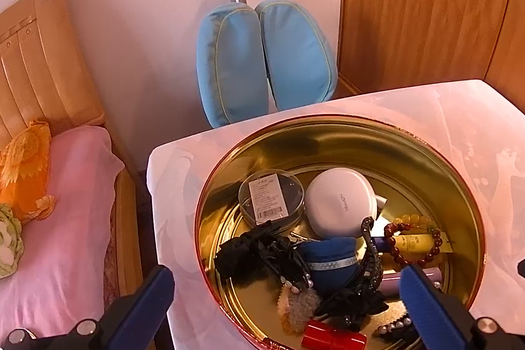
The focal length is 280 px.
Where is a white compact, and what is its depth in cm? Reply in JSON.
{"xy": [342, 203], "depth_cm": 29.5}
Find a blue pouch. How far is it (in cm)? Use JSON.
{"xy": [330, 261], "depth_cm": 23.6}
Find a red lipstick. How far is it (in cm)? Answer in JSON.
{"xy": [335, 340], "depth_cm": 21.3}
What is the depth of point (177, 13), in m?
0.846
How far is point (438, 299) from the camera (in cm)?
8.0
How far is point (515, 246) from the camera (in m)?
0.284
